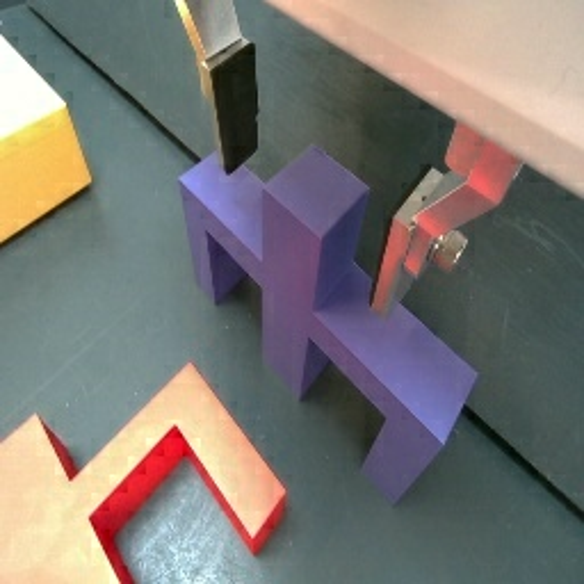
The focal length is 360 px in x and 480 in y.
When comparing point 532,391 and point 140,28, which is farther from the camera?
point 140,28

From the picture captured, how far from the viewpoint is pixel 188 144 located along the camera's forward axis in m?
0.297

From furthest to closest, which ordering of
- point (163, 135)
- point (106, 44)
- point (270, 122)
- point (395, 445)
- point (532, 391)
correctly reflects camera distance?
point (106, 44) > point (163, 135) > point (270, 122) > point (532, 391) > point (395, 445)

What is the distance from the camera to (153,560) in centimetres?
16.4

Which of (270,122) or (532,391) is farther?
(270,122)

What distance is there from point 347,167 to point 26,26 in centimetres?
40.4

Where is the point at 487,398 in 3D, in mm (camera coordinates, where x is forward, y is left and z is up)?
(196, -112, -44)

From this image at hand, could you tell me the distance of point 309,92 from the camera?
9.52 inches

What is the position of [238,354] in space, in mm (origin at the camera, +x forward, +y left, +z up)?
(217, 29, -29)

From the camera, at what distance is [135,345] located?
21.6 cm

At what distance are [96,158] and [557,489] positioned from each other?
0.361 meters

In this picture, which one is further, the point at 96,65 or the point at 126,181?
the point at 96,65

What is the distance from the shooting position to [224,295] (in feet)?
0.774

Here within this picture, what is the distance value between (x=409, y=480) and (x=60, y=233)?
0.841 ft

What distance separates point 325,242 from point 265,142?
148 mm

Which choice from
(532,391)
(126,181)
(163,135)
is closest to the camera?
(532,391)

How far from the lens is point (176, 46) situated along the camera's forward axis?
0.299 meters

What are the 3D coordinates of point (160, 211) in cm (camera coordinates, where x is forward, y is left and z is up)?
(27.2, 9.5, 4.6)

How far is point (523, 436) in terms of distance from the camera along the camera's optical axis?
188mm

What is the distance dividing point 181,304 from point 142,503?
0.092 m

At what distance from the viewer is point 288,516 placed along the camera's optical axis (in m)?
0.176

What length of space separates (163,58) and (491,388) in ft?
1.030

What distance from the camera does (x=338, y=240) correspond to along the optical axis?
0.139 m
